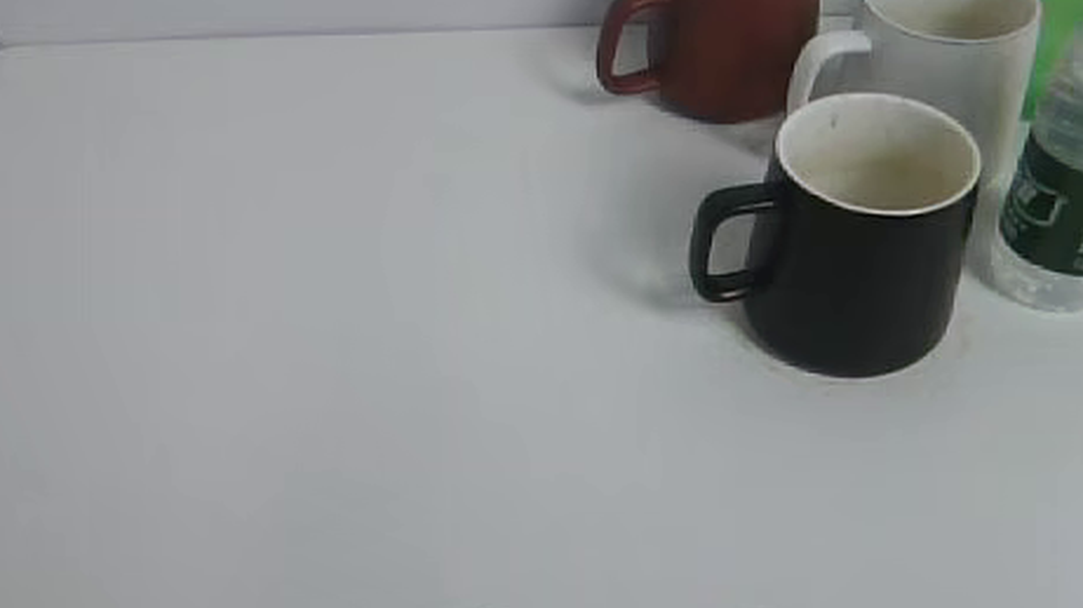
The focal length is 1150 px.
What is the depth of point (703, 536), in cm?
42.8
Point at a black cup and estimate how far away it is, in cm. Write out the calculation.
Pixel: (816, 294)
Endpoints: (801, 368), (860, 95)
Span in pixels = sqrt((860 - 801)^2 + (368 - 95)^2) = 279 px
Physical span ≈ 11.8 cm
Depth = focal length * physical span / span in pixels = 1150 * 11.8 / 279 = 48.6 cm
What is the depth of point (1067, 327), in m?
0.508
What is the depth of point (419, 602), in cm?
40.7
